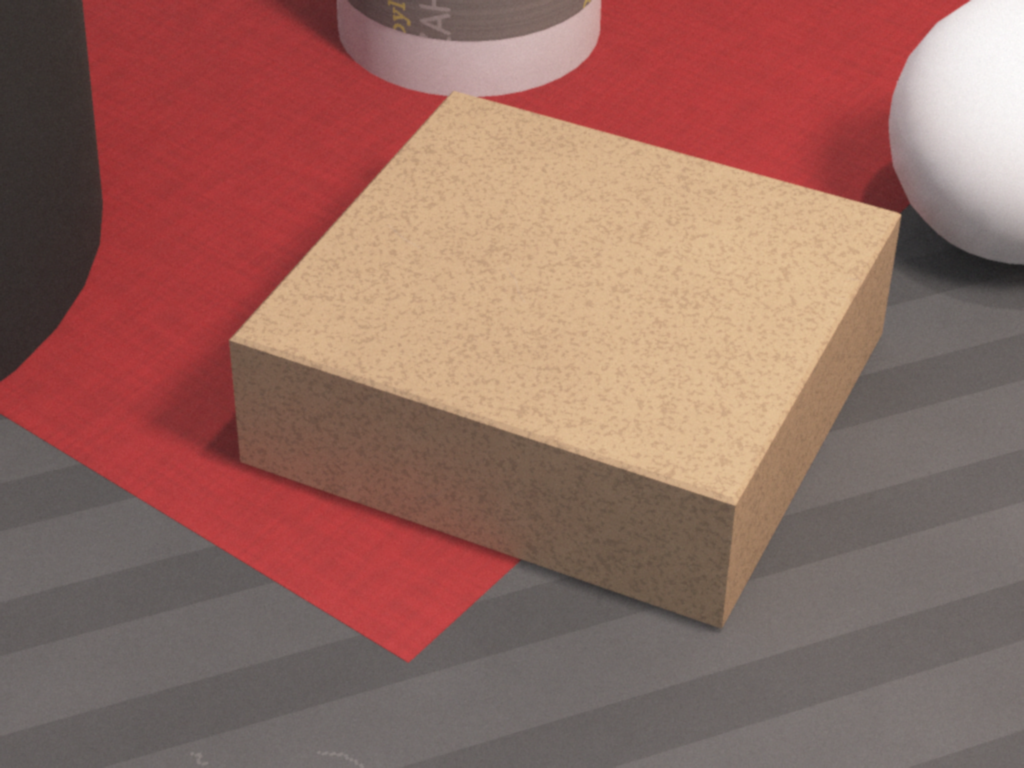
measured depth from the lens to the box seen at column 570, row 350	39.0cm
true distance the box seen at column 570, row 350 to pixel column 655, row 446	2.9cm
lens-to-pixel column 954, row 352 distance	44.1cm
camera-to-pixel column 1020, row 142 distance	42.4cm
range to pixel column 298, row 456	40.4cm
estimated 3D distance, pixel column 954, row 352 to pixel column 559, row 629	11.1cm
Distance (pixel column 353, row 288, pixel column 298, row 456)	3.3cm
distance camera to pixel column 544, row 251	41.2cm
